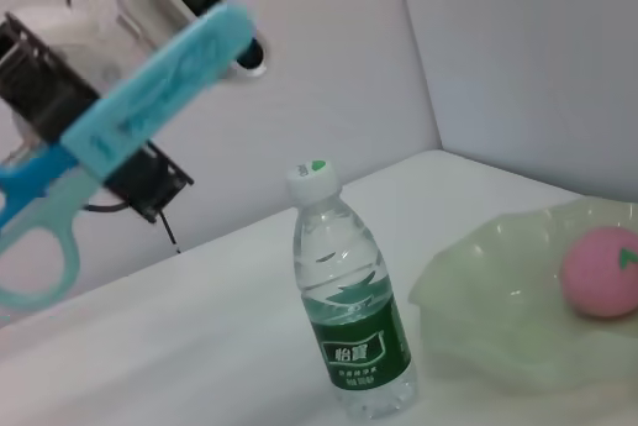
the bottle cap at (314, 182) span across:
3.0cm
